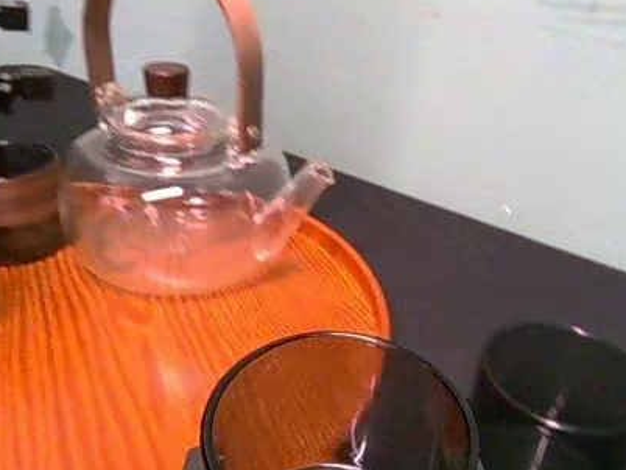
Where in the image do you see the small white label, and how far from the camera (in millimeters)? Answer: There isn't a small white label in this view.
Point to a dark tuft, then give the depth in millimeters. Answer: The camera can't see the dark tuft from here.
Find the tray and give the pixel. Answer: <42, 430>
What's the camera depth reading for the spot at <17, 299>? Roughly is fine. Answer: 353 millimetres
